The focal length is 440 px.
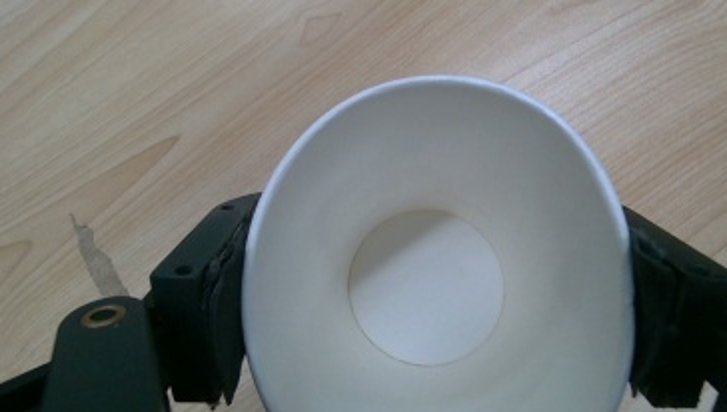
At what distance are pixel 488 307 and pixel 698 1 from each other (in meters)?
0.153

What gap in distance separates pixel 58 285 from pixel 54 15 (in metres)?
0.124

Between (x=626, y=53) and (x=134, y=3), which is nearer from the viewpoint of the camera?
(x=626, y=53)

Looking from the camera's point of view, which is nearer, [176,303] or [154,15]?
[176,303]

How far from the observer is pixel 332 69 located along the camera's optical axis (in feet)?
0.588

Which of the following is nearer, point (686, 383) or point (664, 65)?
point (686, 383)

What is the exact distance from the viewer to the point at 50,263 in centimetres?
17.0

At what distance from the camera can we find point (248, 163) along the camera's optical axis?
0.173 metres

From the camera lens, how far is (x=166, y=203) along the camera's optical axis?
172 millimetres

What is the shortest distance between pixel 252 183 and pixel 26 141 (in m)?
0.102

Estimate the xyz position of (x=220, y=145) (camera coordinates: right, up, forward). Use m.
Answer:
(-0.057, 0.024, 0.176)

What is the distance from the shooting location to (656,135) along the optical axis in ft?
0.521

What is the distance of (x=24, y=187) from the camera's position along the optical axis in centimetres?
18.0

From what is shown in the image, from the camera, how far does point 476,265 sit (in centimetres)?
13.3

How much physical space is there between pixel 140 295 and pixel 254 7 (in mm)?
128

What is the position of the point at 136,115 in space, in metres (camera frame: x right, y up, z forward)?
(-0.095, 0.038, 0.183)

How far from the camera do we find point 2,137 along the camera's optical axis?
187mm
